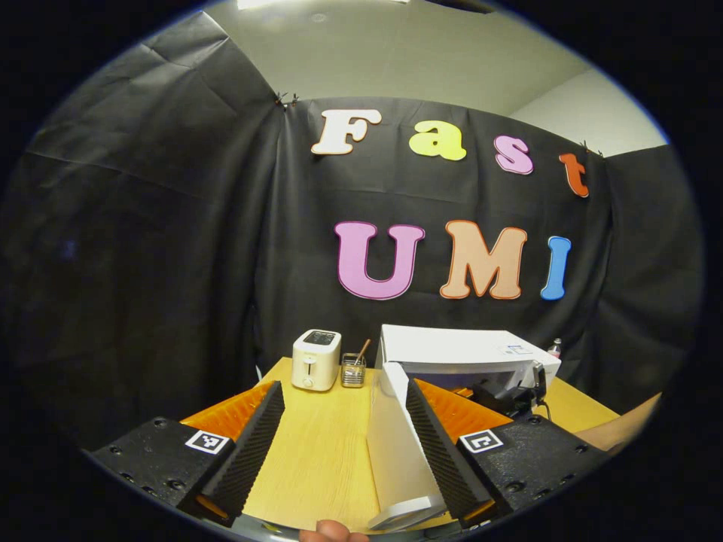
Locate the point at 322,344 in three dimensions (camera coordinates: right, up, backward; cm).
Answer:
(-10.6, -23.1, -63.2)

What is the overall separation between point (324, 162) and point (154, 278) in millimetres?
745

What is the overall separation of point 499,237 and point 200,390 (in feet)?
3.819

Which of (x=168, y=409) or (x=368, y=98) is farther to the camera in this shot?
(x=368, y=98)

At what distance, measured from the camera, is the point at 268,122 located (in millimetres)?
772

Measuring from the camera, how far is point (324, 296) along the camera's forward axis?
853 millimetres

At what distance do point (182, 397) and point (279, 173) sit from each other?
938 millimetres

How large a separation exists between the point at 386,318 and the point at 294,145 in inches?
33.88

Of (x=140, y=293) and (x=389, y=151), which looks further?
(x=389, y=151)

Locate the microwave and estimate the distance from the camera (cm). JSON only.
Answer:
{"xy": [459, 350], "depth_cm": 45.9}

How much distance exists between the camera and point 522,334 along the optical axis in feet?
2.607

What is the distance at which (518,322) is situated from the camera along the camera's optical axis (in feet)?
2.618

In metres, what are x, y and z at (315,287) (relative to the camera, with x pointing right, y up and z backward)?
(-0.164, -0.069, -0.854)

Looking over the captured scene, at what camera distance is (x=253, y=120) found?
26.44 inches

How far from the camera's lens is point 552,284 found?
774 millimetres

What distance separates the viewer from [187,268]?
50.5 centimetres

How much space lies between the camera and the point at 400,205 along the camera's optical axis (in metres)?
0.831

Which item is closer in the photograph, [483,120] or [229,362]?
[229,362]
